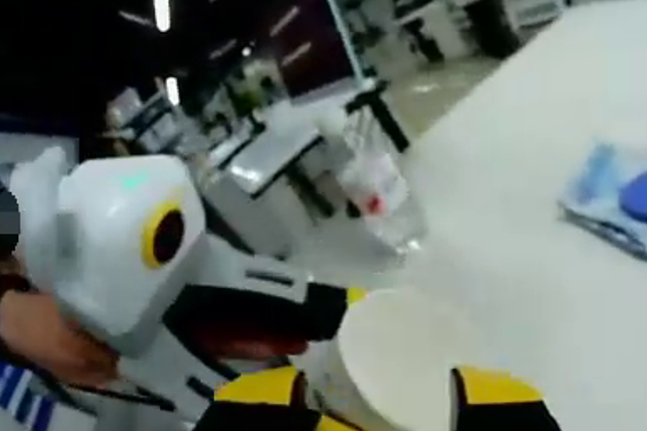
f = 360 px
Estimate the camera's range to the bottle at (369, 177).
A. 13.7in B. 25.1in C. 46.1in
A. 13.7in
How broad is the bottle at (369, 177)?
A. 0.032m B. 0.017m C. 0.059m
C. 0.059m
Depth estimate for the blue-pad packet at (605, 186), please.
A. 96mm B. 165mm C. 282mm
C. 282mm
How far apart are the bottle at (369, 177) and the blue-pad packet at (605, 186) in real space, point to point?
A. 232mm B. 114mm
A. 232mm
